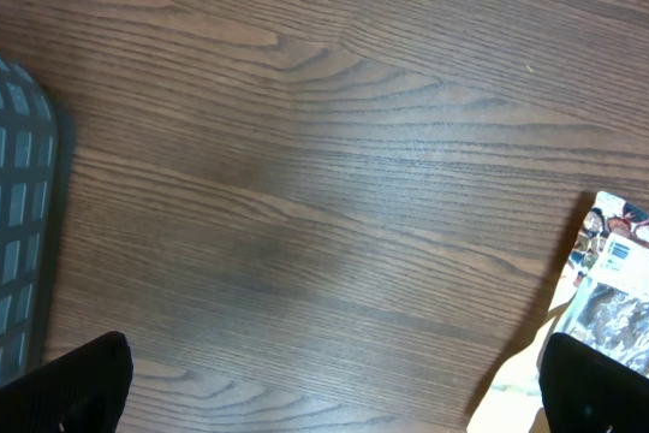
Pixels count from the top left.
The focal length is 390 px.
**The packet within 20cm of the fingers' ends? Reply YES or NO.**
NO.

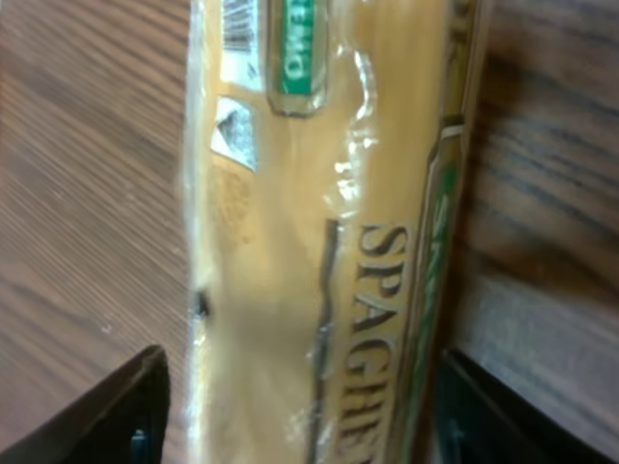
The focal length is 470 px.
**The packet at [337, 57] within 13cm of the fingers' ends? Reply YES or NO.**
YES.

